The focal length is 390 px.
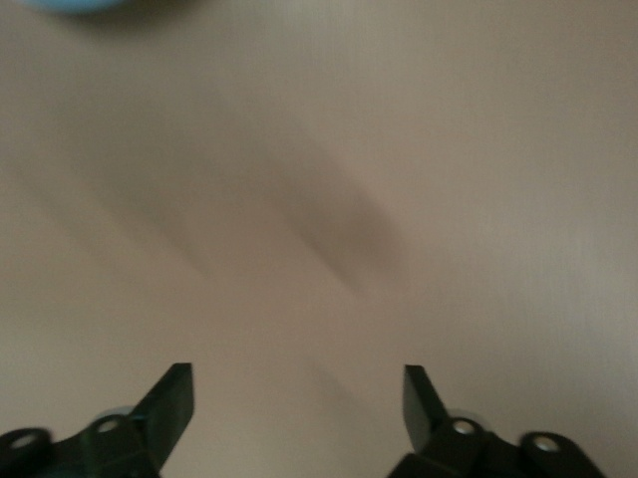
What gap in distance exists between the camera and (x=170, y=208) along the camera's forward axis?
0.240m

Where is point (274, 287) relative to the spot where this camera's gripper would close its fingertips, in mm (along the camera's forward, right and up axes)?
(74, -19, 35)

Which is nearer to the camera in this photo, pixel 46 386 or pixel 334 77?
pixel 334 77

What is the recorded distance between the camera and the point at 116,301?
0.264 m

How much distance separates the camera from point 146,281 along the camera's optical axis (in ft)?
0.840

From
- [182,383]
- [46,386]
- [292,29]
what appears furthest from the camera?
[46,386]

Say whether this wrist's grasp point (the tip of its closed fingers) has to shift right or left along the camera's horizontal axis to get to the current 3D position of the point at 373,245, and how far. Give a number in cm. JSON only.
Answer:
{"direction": "right", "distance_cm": 3.9}

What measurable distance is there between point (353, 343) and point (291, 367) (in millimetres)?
45

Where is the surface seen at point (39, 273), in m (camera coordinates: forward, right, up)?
(0.273, -0.202, -0.021)

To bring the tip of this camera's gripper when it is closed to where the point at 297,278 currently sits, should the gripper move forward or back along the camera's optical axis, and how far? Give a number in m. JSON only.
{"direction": "forward", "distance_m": 0.070}

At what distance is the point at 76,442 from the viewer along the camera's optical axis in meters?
0.107

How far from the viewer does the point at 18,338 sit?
290 mm

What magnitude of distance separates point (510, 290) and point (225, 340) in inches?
6.94

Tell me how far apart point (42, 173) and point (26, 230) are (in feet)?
0.146

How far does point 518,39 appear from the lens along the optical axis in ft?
0.603

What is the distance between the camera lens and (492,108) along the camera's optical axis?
19.2cm

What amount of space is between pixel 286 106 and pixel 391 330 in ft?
0.466

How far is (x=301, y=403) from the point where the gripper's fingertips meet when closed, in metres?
0.099

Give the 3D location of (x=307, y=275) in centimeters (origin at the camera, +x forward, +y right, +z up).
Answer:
(23.2, -0.9, -1.9)

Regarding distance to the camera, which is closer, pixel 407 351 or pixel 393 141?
pixel 393 141

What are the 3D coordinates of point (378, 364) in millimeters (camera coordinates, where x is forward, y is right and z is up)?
(236, 34, -74)

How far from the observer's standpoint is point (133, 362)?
0.897 ft

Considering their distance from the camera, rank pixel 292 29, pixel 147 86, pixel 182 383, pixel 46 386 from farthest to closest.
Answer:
pixel 46 386, pixel 147 86, pixel 292 29, pixel 182 383

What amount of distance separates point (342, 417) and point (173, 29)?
25.5 centimetres

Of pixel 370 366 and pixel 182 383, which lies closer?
pixel 182 383

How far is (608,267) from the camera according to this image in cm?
19.8

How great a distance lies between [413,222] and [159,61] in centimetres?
17.2
